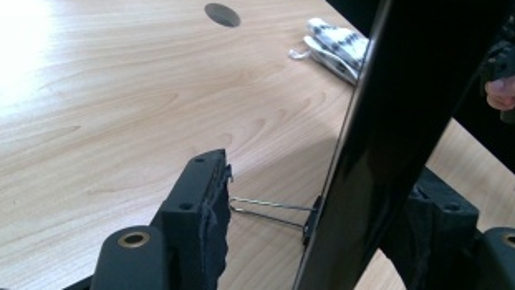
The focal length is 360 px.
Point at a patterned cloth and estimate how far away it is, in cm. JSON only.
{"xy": [336, 45], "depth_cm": 47.2}
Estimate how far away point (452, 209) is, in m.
0.08
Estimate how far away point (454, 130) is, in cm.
54.1
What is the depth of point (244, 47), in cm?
44.2
